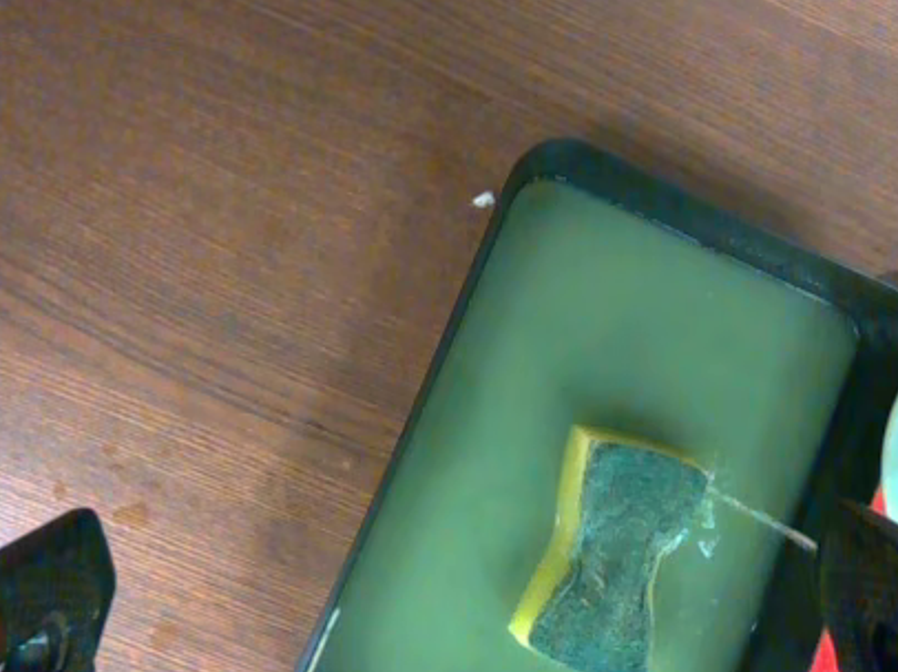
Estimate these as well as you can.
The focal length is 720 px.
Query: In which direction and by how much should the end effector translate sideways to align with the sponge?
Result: 2.6 in right.
